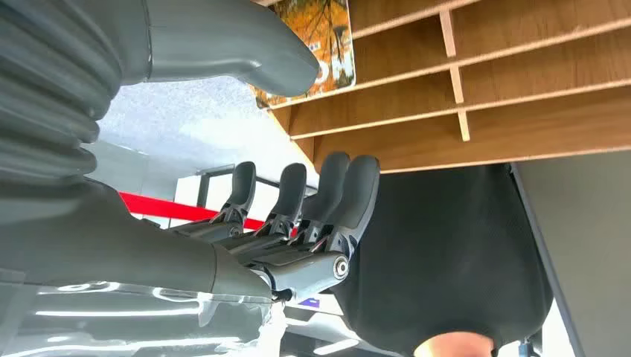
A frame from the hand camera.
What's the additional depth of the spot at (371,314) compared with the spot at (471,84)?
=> 346 millimetres
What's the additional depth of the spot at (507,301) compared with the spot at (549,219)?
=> 286 millimetres
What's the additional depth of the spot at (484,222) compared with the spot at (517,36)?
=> 341 millimetres
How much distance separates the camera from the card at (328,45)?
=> 149 millimetres
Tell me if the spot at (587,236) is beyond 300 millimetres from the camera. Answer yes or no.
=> No
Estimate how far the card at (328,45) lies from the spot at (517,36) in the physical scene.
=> 76 millimetres
